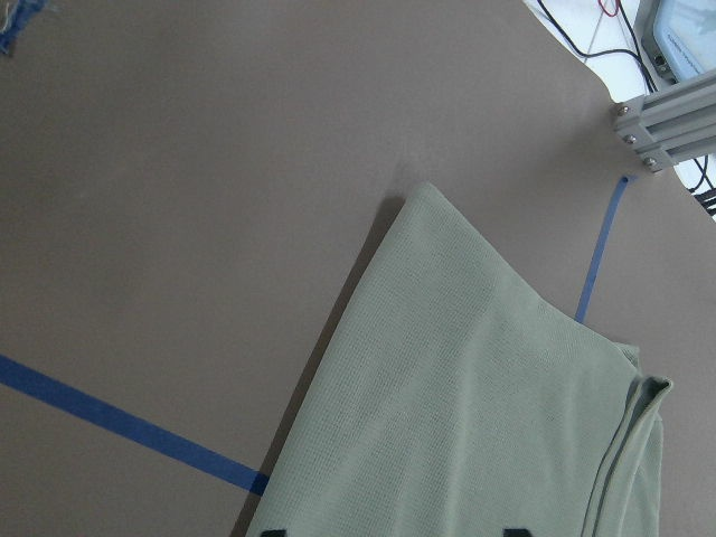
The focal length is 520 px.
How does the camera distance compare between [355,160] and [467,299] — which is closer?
[355,160]

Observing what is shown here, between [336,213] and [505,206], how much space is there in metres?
0.14

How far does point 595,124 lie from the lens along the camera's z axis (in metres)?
0.45

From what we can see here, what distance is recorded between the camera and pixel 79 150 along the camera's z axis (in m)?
0.24

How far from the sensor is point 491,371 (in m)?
0.36

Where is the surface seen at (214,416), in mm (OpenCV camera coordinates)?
(-72, 72, 259)

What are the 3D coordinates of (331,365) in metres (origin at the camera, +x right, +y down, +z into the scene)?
(-0.015, 0.053, 0.296)

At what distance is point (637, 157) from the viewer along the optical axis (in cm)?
47.2

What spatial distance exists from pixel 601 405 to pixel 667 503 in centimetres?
11.6

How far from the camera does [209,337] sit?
0.26m

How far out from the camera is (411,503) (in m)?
0.31

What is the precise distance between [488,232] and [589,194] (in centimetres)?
12.3

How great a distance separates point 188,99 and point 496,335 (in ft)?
0.81

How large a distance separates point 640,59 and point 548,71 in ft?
1.21

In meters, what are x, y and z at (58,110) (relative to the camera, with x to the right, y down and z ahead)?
(-0.138, -0.075, 0.239)

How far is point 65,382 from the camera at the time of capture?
0.749 ft

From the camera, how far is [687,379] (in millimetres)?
479

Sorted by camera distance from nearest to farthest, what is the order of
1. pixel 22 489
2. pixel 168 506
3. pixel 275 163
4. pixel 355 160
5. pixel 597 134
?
pixel 22 489 < pixel 168 506 < pixel 275 163 < pixel 355 160 < pixel 597 134

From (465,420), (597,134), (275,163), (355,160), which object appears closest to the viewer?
(275,163)

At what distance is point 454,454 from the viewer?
13.02 inches

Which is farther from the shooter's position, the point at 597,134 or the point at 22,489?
the point at 597,134

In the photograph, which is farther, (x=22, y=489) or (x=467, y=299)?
(x=467, y=299)

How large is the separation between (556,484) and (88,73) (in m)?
0.39
